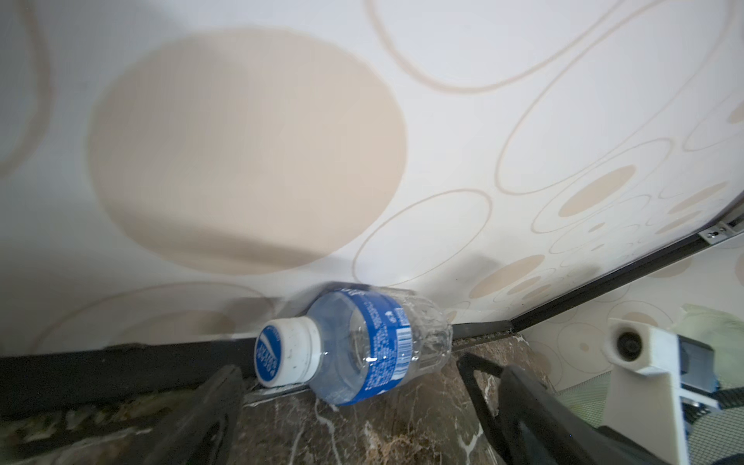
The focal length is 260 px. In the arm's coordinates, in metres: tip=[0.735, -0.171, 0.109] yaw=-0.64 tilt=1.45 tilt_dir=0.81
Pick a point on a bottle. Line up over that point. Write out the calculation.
Bottle: at (370, 338)
Spot straight below the gripper: (249, 446)
Offset right in the picture ~ 0.026 m
Offset up in the picture ~ 0.041 m
Picture right, in the arm's axes = (cos(yaw), sin(yaw)) = (cos(-0.64), sin(-0.64)) = (0.802, -0.597)
Picture up, in the arm's axes = (-sin(yaw), cos(yaw)) = (0.597, 0.802)
Move = offset right * picture right + offset up * picture up = 0.026 * (0.802, -0.597) + 0.041 * (0.597, 0.802) = (0.045, 0.017) m
Target = tip + move = (0.735, -0.171) + (0.045, 0.017) = (0.780, -0.154) m
Length of the move = sqrt(0.045**2 + 0.017**2) = 0.048 m
Lined up already (within 0.02 m)? 0.048 >= 0.02, so no
